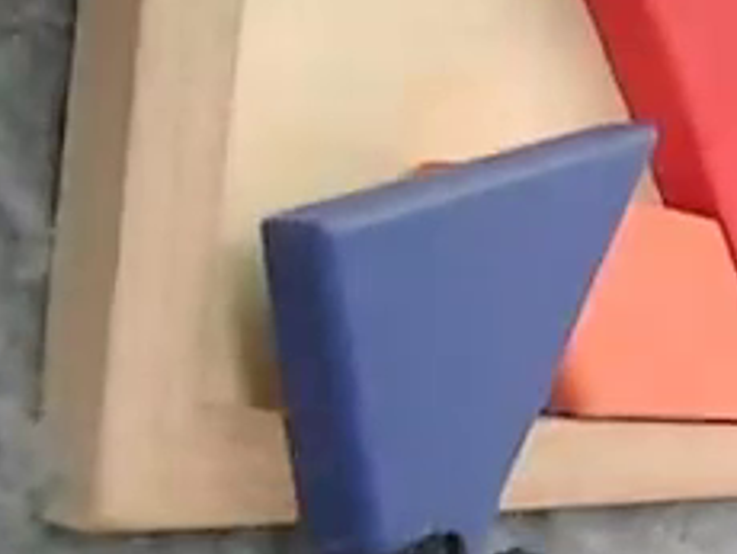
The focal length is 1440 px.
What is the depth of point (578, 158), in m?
0.147
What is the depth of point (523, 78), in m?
0.159
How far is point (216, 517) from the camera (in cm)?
12.3
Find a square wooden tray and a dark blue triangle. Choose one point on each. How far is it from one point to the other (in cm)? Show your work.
Square wooden tray: at (132, 164), depth ≈ 11.2 cm
Dark blue triangle: at (440, 331), depth ≈ 13.2 cm
Difference in the image plane ≈ 2.5 cm
Depth difference = 13.2 − 11.2 = 2.0 cm
Distance = √(difference in the image plane² + depth difference²) = √(2.5² + 2.0²) = 3.2 cm
